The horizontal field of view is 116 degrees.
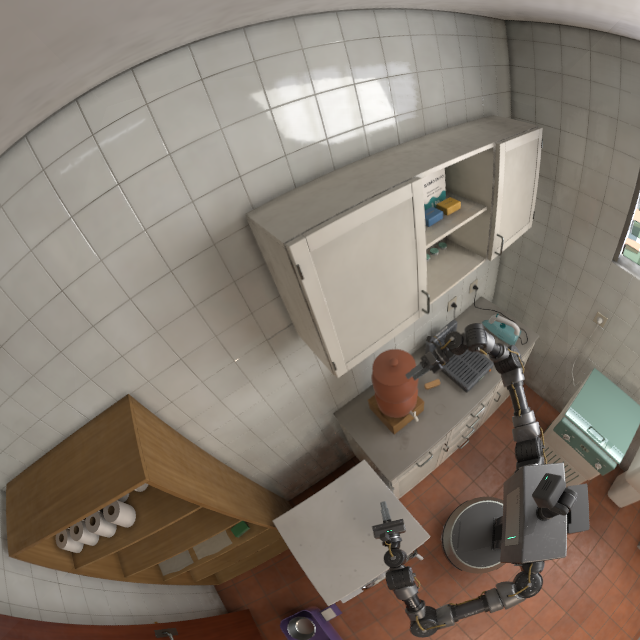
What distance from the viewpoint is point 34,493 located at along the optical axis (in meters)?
0.720

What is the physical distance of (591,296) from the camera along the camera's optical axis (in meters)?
1.401

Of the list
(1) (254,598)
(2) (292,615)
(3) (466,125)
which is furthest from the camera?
(1) (254,598)

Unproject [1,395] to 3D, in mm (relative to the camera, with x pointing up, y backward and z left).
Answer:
(-253, -648, 1067)

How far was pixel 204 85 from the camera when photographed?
0.601 m

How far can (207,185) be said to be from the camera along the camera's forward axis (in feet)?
2.508

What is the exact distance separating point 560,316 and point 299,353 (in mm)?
1760

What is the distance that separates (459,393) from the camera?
1.649 meters

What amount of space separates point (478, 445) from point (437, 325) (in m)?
1.122

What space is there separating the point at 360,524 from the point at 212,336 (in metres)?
1.141

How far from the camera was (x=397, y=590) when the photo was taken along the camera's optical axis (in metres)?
0.734

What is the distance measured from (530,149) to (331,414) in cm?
172.4

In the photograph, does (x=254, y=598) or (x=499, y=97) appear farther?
(x=254, y=598)

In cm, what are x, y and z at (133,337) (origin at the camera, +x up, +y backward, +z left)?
(-5.5, -87.3, 58.6)

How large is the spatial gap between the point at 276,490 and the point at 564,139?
2784 millimetres

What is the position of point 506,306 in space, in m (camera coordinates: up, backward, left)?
(0.105, -2.157, -1.448)

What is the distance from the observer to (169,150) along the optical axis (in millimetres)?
654

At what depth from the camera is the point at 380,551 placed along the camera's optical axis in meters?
1.202

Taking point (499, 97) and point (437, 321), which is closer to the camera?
point (499, 97)

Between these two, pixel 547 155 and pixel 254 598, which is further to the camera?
pixel 254 598

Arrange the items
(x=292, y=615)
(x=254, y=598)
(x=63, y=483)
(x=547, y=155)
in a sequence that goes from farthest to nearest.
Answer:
(x=254, y=598) > (x=292, y=615) > (x=547, y=155) > (x=63, y=483)

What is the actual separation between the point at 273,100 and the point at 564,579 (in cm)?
313.4

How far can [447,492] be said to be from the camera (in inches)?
78.44
